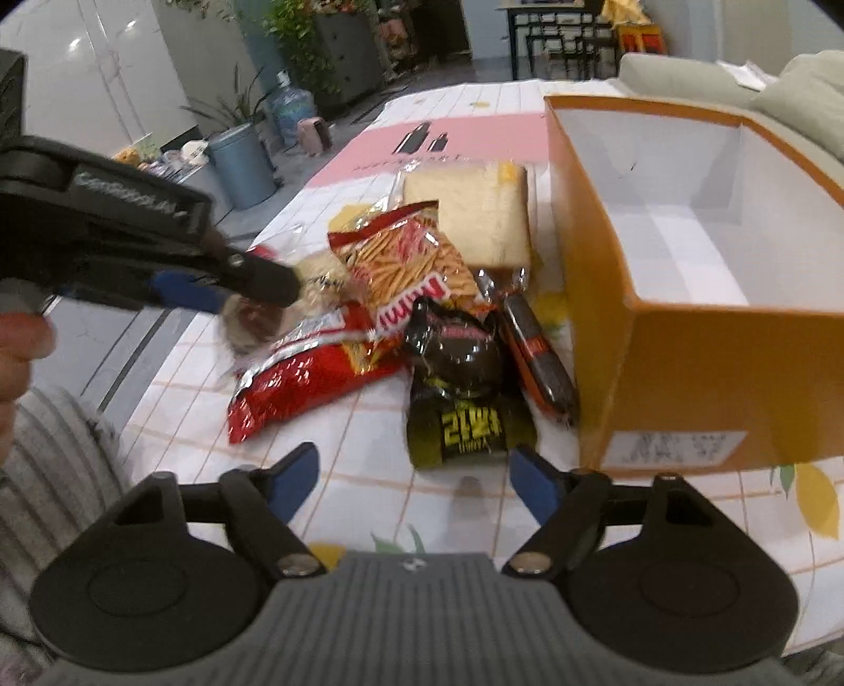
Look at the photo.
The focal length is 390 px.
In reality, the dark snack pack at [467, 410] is 6.3 cm wide.
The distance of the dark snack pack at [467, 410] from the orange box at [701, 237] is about 29.7 cm.
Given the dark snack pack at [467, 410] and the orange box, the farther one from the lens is the orange box.
